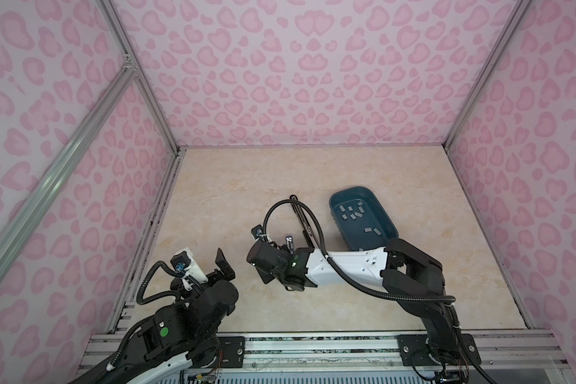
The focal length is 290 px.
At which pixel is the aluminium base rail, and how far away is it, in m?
(263, 350), 0.761 m
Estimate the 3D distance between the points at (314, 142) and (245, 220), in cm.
46.5
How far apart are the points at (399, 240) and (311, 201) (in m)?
0.555
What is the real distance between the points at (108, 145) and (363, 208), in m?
0.848
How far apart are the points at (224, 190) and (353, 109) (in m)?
0.595
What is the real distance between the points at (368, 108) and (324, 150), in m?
0.249
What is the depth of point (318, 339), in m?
0.778
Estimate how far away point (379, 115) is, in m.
1.155
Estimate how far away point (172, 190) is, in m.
1.104
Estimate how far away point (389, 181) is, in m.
1.114
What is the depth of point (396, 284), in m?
0.464
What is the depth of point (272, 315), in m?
0.813
